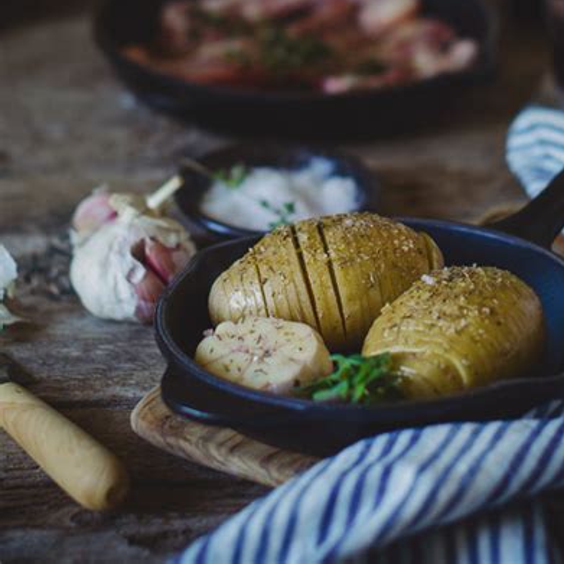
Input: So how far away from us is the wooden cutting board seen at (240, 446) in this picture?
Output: Measured from the camera, the wooden cutting board seen at (240, 446) is 81.6 centimeters away.
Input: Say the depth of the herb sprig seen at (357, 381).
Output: In camera coordinates, the herb sprig seen at (357, 381) has a depth of 78.7 centimeters.
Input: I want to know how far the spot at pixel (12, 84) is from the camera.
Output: Along the camera's viewing axis, the spot at pixel (12, 84) is 130.3 centimeters out.
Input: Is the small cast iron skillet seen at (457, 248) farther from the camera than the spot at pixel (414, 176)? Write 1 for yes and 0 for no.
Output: 0
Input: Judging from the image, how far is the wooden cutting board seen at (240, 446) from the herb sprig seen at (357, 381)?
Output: The distance from the wooden cutting board seen at (240, 446) to the herb sprig seen at (357, 381) is 6.0 centimeters.
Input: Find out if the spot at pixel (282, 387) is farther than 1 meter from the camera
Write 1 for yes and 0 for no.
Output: 0
